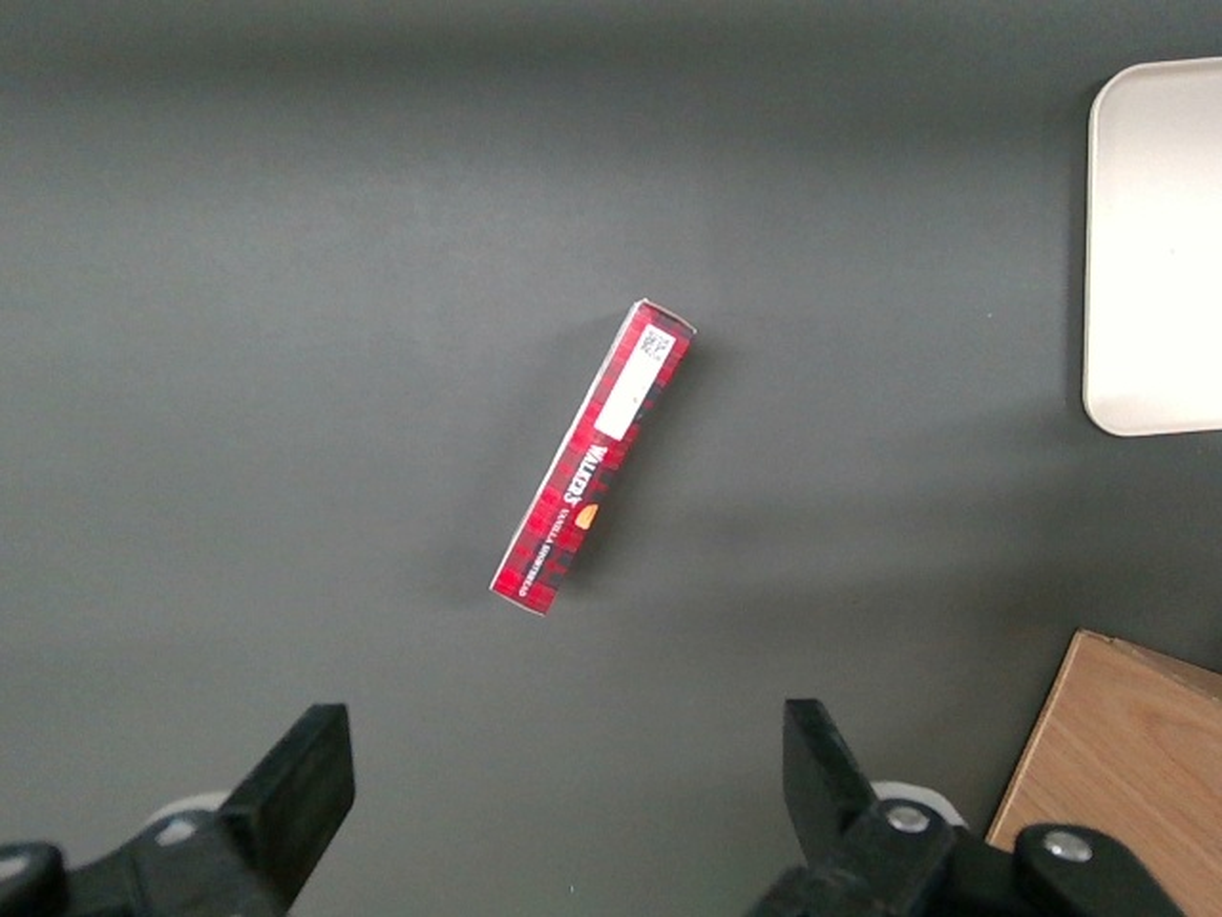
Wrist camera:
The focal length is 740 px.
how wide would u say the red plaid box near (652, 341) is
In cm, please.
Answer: around 3.9 cm
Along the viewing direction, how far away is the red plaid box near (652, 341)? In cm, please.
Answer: around 45.8 cm
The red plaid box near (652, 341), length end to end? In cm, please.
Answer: around 21.4 cm
